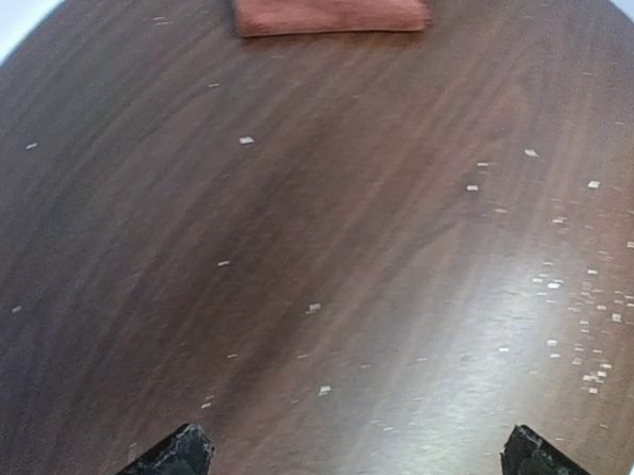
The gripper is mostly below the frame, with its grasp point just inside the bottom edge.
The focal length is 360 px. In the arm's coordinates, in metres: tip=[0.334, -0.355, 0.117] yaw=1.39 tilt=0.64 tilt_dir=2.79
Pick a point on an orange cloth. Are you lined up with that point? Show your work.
Orange cloth: at (259, 16)
Spot straight below the gripper: (329, 395)
Gap right in the image ≈ -0.060 m
Gap up in the image ≈ 0.251 m
Image right, in the arm's axes = (cos(yaw), sin(yaw)) = (cos(1.39), sin(1.39)) = (0.180, 0.984)
Image up, in the arm's axes = (-sin(yaw), cos(yaw)) = (-0.984, 0.180)
Move = gap right · image right + gap up · image up = -0.060 · (0.180, 0.984) + 0.251 · (-0.984, 0.180) = (-0.258, -0.014) m
Goal = tip + move = (0.334, -0.355) + (-0.258, -0.014) = (0.076, -0.369) m
Distance to move = √((-0.258)² + (-0.014)²) = 0.258 m
Lined up (within 0.02 m)? 0.258 ≥ 0.02, so no
